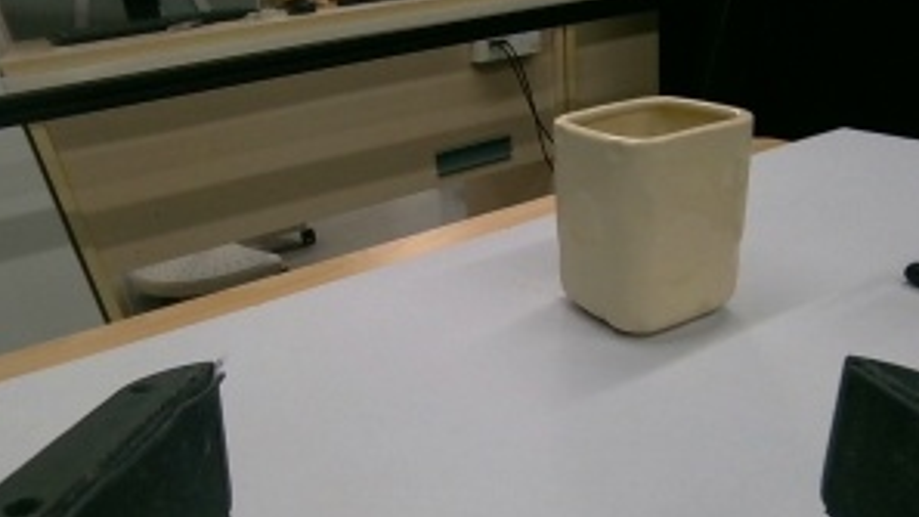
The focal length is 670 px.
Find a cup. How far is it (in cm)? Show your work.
Pixel: (651, 212)
Endpoints: (558, 215), (744, 215)
Apparent span = 744 - 558 = 186 px
Physical span ≈ 9.6 cm
Distance = focal length * physical span / apparent span = 670 * 9.6 / 186 = 34.6 cm
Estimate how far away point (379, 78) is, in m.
1.447
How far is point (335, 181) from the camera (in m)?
1.513
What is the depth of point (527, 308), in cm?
41.1
